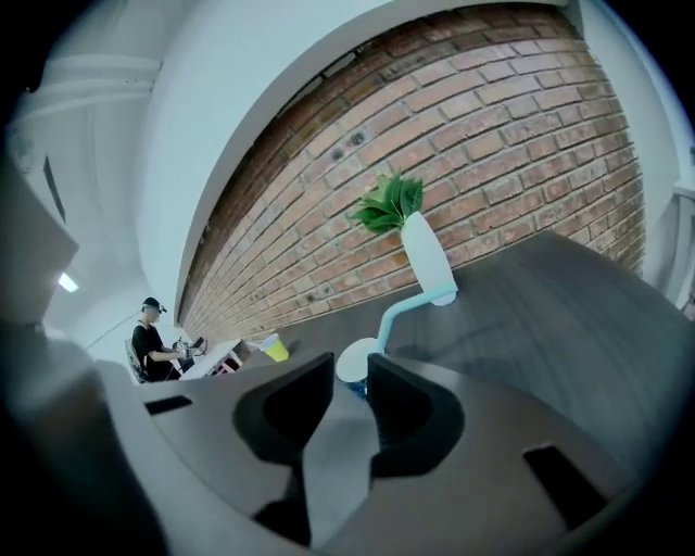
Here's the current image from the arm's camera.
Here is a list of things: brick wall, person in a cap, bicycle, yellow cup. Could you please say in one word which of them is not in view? bicycle
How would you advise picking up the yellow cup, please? gently by its sides, keeping it upright
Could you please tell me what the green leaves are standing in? a white vase
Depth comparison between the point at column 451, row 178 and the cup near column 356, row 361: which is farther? the point at column 451, row 178
